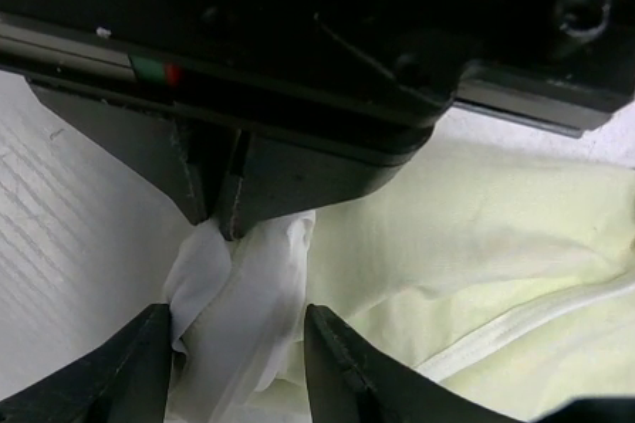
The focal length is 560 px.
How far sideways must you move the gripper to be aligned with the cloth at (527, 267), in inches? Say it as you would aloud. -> right: four inches
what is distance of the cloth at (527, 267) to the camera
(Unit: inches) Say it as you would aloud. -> seven inches
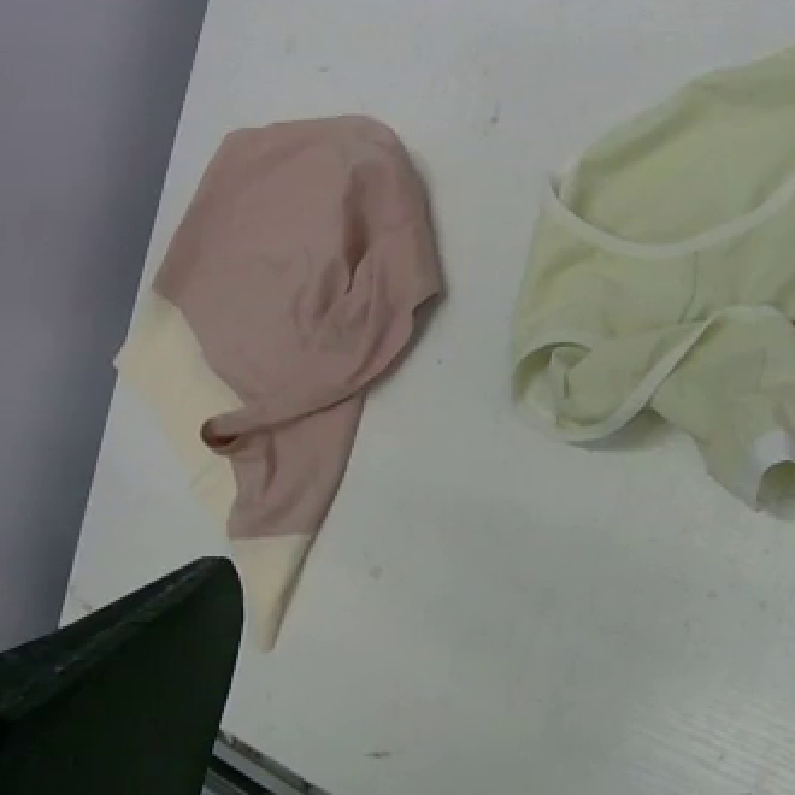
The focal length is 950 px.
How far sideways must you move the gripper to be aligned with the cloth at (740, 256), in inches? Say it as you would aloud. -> right: four inches
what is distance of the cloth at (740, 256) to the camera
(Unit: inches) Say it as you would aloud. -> eighteen inches
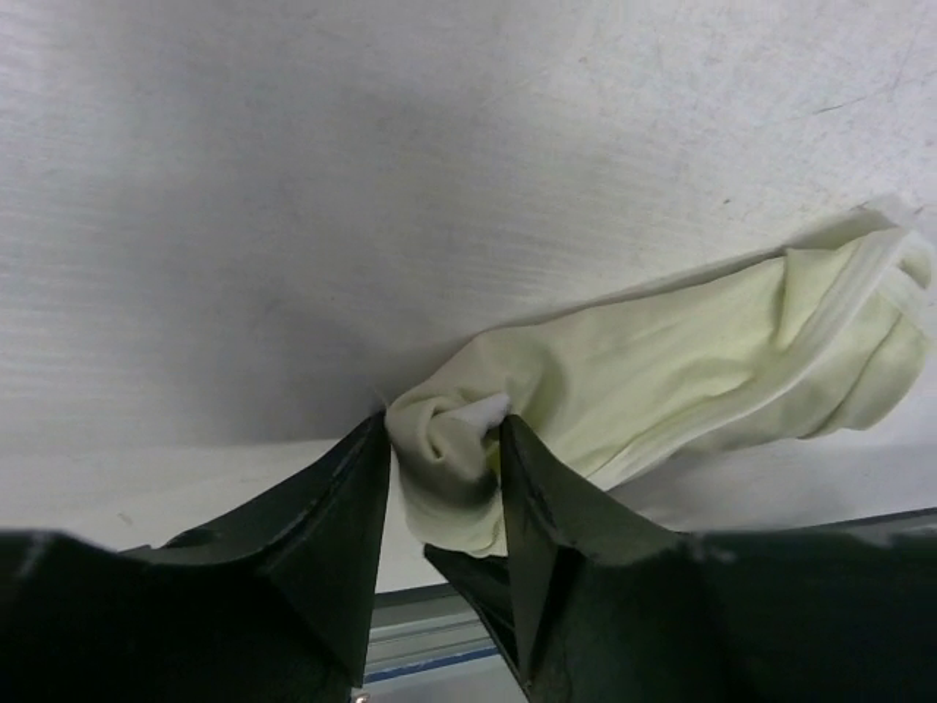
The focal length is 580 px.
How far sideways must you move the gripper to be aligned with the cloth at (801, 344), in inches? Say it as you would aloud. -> right: four inches
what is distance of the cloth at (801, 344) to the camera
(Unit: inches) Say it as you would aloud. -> six inches
